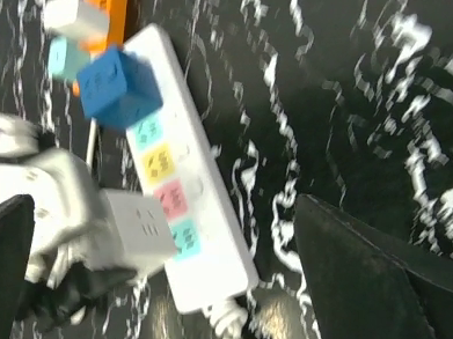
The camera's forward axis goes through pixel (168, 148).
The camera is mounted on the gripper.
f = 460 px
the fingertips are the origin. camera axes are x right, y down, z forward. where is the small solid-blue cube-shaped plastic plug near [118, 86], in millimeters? [-46, -79, 290]
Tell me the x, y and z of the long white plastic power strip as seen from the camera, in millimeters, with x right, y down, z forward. [39, 111, 412]
